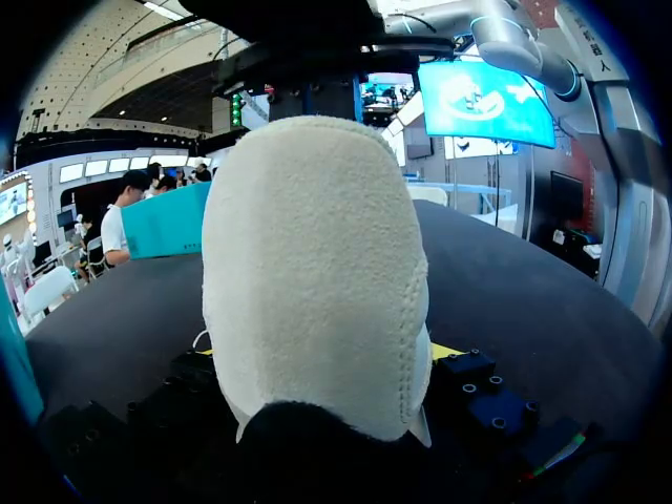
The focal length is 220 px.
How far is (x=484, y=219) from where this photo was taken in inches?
68.35

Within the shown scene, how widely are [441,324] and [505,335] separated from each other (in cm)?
5.8

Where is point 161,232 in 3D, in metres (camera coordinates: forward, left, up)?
(0.377, 0.379, 0.054)

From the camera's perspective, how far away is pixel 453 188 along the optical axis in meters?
1.847

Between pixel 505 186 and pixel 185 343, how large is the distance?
139.40 inches

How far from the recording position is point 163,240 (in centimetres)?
38.5

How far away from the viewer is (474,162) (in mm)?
3142

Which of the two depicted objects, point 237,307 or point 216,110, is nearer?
point 237,307

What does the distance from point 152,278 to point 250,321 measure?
1.210ft

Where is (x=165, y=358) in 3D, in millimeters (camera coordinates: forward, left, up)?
(127, 136, -82)

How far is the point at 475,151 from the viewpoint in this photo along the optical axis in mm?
3047

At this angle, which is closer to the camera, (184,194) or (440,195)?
(184,194)

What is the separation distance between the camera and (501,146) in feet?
7.373

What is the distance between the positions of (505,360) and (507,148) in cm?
352.6

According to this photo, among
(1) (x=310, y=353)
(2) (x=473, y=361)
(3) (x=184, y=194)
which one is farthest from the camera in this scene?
(3) (x=184, y=194)

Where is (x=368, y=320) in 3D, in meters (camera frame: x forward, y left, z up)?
(0.046, -0.007, -0.014)

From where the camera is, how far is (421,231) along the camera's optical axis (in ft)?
1.386

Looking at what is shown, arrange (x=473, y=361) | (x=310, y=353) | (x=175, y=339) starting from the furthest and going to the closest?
(x=175, y=339)
(x=473, y=361)
(x=310, y=353)

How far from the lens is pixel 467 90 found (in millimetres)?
1032

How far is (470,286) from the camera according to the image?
20.7cm

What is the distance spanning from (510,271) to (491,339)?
6.09 inches

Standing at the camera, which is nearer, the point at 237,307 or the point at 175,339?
the point at 237,307

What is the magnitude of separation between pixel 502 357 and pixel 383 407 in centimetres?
12.7
